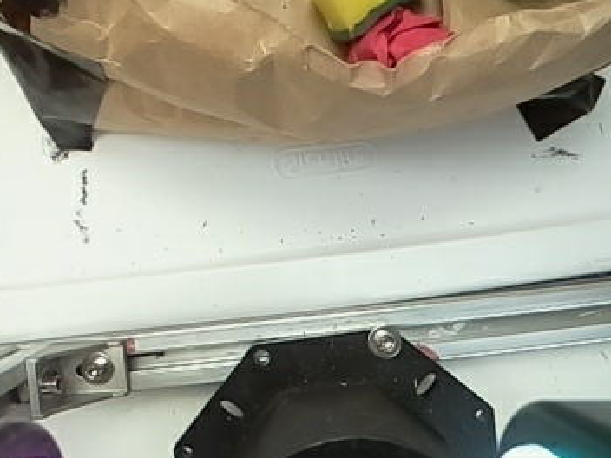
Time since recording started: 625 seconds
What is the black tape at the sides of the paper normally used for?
It is normally used to stick things down or hold them in place.

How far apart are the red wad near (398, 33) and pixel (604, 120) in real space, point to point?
123 mm

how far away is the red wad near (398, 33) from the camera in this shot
262 mm

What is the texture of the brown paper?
Wrinkled and creased

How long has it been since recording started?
625 seconds

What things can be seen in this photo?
A brown paper bag holding a yellow sponge-like item and a crumpled red item, black tape, a white surface, a metal rail and a black mounting plate.

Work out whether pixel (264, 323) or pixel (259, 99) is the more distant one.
Pixel (264, 323)

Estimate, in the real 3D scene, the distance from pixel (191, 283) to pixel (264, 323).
43 mm

